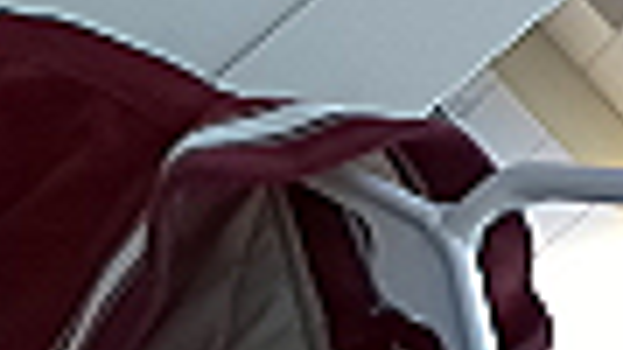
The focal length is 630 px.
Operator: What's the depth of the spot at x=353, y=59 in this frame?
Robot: Approximately 34.2cm
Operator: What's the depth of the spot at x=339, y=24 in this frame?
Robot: Approximately 34.5cm
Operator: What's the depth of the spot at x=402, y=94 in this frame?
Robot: Approximately 33.6cm
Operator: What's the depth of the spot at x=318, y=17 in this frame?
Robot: Approximately 34.7cm
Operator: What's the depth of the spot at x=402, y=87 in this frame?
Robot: Approximately 33.7cm
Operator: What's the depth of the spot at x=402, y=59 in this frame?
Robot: Approximately 33.8cm
